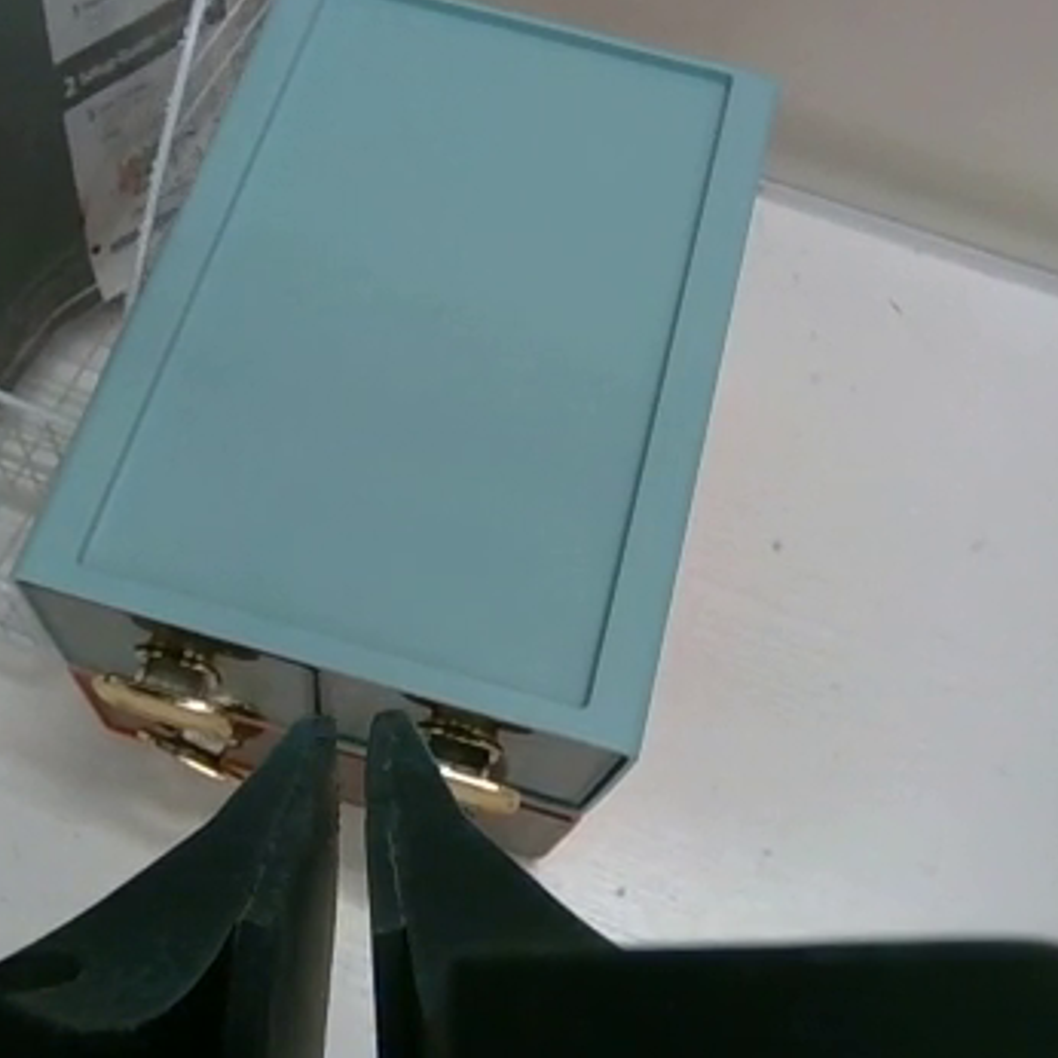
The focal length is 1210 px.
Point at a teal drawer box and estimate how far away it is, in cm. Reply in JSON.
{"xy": [380, 469], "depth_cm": 32.3}
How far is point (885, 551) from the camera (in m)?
0.484
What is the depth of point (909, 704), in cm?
45.9
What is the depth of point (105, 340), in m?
0.506
